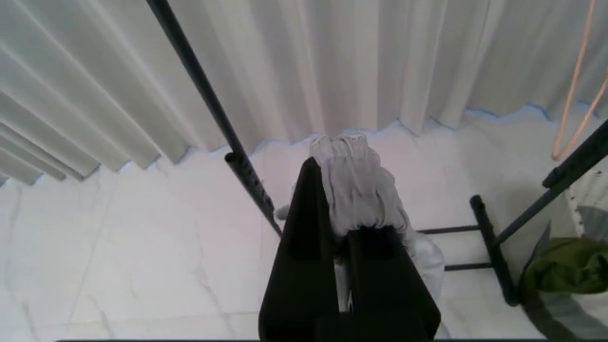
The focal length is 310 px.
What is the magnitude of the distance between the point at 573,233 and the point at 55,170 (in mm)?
2096

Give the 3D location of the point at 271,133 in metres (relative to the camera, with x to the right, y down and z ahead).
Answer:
(-0.136, -0.189, 1.517)

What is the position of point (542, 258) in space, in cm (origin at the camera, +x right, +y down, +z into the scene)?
(57.4, 20.4, 71.5)

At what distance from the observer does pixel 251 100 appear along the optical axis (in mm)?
1333

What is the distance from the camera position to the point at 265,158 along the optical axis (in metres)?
1.507

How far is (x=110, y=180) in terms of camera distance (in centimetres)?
158.8

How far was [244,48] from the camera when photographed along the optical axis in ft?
3.607

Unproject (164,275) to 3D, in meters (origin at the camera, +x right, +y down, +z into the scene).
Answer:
(-0.559, 0.430, 1.285)

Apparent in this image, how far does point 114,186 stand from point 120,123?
387mm

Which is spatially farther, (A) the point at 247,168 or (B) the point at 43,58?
(B) the point at 43,58

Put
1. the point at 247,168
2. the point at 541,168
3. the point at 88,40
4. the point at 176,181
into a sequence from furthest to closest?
1. the point at 176,181
2. the point at 541,168
3. the point at 88,40
4. the point at 247,168

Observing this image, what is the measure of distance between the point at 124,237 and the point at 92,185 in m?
0.401

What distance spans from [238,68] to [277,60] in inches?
6.48

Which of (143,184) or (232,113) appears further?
(143,184)

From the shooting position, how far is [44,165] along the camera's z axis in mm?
1553

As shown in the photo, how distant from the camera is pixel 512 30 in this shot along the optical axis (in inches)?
41.09

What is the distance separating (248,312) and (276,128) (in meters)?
0.800

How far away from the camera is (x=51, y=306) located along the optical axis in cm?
129.3

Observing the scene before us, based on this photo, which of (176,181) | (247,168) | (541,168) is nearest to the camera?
(247,168)

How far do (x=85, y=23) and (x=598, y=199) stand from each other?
161.7 cm

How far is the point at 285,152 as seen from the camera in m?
1.506

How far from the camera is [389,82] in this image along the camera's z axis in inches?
48.35
